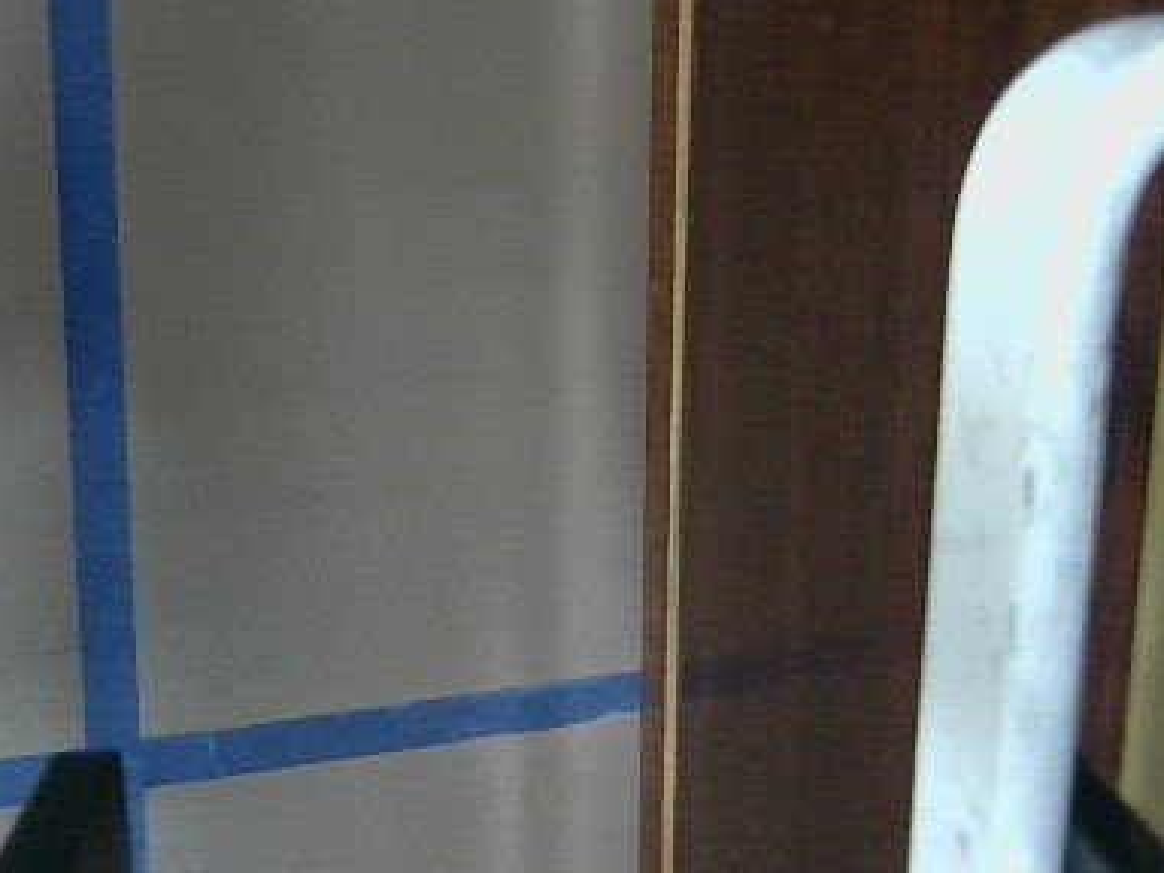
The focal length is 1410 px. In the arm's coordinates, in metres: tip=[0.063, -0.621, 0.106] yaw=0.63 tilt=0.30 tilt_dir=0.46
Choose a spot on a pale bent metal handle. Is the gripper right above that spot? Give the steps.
Pale bent metal handle: at (1077, 131)
Going straight down, the gripper lands at: (329, 485)
Gap right in the image ≈ 0.036 m
Gap up in the image ≈ 0.074 m
Image right, in the arm's axes = (cos(yaw), sin(yaw)) = (cos(0.63), sin(0.63)) = (0.808, 0.589)
Image up, in the arm's axes = (-sin(yaw), cos(yaw)) = (-0.589, 0.808)
Move = gap right × image right + gap up × image up = 0.036 × (0.808, 0.589) + 0.074 × (-0.589, 0.808) = (-0.014, 0.081) m
Target = tip + move = (0.063, -0.621) + (-0.014, 0.081) = (0.049, -0.540) m
Length of the move = √((-0.014)² + 0.081²) = 0.082 m
Lined up (within 0.02 m)? 0.082 ≥ 0.02, so no
